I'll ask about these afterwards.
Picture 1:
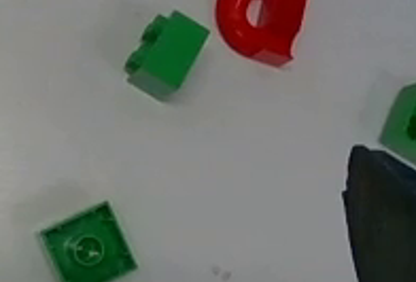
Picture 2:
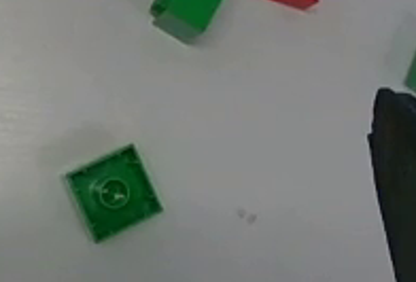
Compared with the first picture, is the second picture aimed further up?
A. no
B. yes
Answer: A. no
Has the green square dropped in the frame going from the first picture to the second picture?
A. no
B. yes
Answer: A. no
